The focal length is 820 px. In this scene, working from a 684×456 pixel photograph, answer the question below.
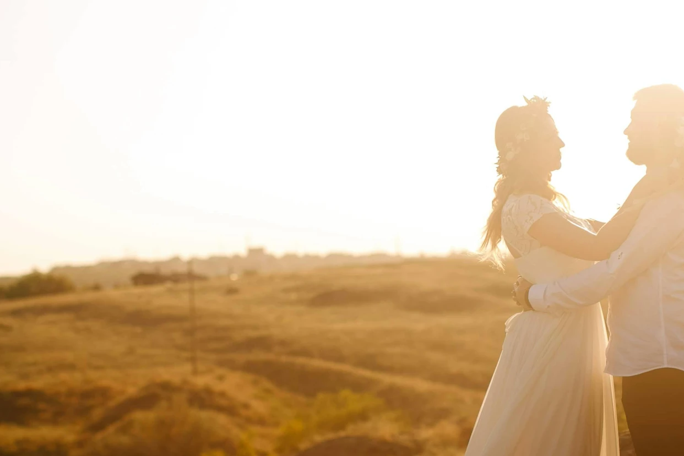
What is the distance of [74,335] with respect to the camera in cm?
6556

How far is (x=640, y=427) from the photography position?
4045mm

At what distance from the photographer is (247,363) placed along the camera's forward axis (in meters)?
53.8

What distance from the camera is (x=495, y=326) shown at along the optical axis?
6234 cm

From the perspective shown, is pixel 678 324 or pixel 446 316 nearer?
pixel 678 324

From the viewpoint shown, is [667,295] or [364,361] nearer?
[667,295]

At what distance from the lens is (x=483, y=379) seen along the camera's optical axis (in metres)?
48.0

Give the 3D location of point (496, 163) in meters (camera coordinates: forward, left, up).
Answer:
(4.70, -0.89, 0.36)

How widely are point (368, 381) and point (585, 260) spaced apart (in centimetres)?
4365

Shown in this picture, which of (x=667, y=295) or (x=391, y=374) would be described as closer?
(x=667, y=295)

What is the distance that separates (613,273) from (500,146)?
1.03 m

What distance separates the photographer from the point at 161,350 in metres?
60.0

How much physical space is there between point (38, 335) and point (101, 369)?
14507 mm

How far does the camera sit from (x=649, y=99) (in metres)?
4.24

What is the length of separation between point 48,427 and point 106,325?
2900cm

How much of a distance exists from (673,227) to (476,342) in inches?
2114

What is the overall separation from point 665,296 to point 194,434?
106ft

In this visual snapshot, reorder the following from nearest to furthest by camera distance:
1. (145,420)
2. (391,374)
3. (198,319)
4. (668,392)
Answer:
(668,392)
(145,420)
(391,374)
(198,319)

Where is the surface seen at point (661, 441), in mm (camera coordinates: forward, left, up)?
(3999, -1584, -1062)

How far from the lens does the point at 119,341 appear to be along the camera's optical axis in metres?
63.8

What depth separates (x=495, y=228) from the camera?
480cm

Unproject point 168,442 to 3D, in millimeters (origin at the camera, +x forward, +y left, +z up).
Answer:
(33801, 7215, -8965)

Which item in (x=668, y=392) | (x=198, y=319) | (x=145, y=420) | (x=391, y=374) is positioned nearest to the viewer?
(x=668, y=392)
